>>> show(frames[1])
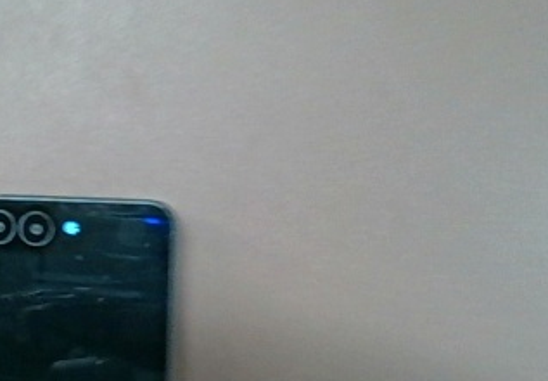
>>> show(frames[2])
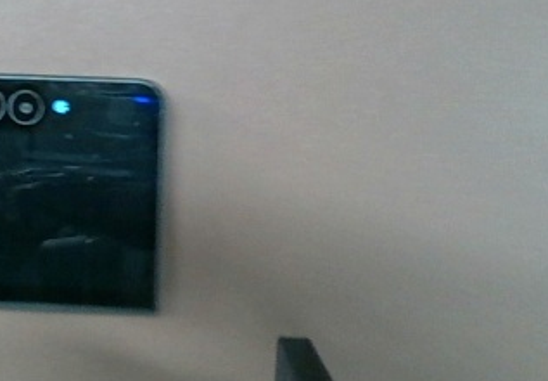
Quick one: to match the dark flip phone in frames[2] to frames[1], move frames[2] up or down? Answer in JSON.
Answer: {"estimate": "down"}
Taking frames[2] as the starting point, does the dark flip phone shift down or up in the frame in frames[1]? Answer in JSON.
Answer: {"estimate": "down"}
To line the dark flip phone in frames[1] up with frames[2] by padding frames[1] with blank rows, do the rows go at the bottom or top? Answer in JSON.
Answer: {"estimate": "bottom"}
